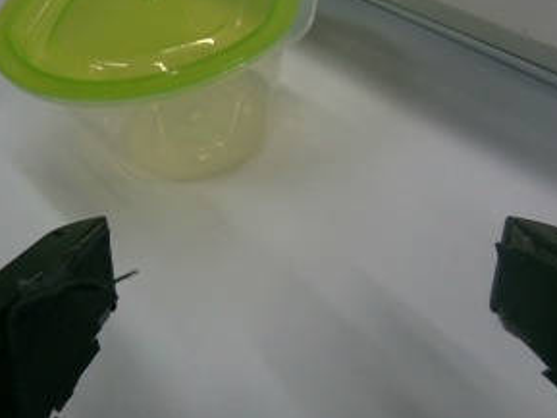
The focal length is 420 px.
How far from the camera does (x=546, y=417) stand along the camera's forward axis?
0.117 metres

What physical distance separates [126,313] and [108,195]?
0.053 m

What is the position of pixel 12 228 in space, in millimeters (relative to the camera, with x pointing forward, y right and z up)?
(169, -110, -8)

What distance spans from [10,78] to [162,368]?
0.331 ft

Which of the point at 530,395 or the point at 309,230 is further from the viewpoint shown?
the point at 309,230

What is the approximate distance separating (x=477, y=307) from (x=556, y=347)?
0.060 metres

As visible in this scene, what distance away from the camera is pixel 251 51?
114 millimetres

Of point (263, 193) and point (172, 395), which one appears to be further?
point (263, 193)

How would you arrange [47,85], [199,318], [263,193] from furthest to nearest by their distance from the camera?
[263,193], [199,318], [47,85]

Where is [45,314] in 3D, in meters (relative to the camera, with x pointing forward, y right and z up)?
(0.066, -0.038, -0.017)

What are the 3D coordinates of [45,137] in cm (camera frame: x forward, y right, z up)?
(19.4, -11.1, 3.4)

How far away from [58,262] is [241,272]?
0.083m

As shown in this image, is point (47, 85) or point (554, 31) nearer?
point (47, 85)

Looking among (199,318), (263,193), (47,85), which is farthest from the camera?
(263,193)

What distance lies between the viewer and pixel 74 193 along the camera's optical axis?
0.175 meters

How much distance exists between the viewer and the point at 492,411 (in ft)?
0.389

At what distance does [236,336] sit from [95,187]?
0.090 metres

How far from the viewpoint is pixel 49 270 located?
69 mm

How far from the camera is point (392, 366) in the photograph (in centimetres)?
12.7

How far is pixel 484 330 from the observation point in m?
0.130

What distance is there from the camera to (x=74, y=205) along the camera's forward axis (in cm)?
17.2

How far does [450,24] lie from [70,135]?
181mm

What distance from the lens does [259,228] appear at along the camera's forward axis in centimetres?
15.7
